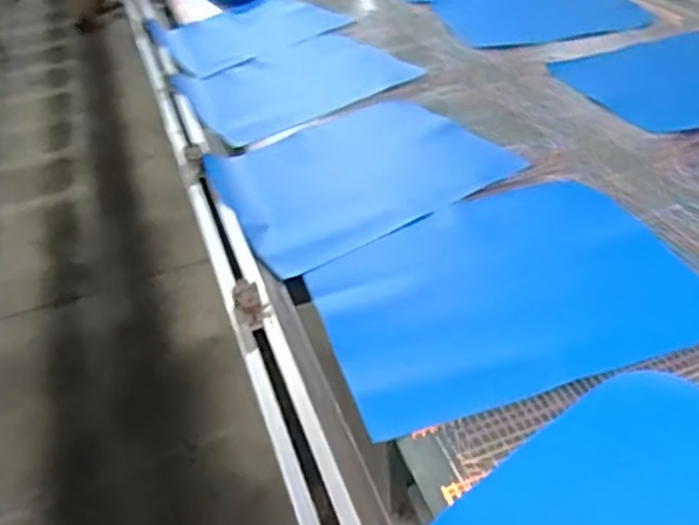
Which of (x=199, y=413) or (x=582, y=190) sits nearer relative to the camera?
(x=582, y=190)

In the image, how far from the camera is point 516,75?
124.2 centimetres

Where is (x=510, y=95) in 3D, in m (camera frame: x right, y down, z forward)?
(0.290, -0.300, 1.179)

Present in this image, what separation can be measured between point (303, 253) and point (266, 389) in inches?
9.48

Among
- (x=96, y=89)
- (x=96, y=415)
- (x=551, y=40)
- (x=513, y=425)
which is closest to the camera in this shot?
(x=513, y=425)

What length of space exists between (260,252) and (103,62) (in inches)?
81.89

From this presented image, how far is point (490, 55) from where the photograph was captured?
132.7cm

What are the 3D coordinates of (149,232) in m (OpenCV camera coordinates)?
(-0.655, -0.098, 2.149)

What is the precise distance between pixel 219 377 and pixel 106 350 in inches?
12.69

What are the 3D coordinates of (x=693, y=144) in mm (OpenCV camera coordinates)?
(533, -183, 1017)

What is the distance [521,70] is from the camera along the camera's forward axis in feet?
4.13

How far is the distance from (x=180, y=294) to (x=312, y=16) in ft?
2.99

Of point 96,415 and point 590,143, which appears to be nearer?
point 590,143

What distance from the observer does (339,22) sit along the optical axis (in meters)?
1.46

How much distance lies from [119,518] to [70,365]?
1.797ft

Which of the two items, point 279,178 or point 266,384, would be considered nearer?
point 266,384

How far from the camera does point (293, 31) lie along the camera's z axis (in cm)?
143.1

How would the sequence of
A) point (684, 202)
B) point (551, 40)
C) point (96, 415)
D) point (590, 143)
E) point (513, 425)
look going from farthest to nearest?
point (96, 415) → point (551, 40) → point (590, 143) → point (684, 202) → point (513, 425)

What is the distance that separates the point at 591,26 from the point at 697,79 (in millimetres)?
316

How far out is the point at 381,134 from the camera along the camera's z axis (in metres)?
1.08

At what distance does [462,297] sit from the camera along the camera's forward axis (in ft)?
2.75

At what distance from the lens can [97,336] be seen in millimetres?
1743

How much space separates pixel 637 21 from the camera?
1393 millimetres
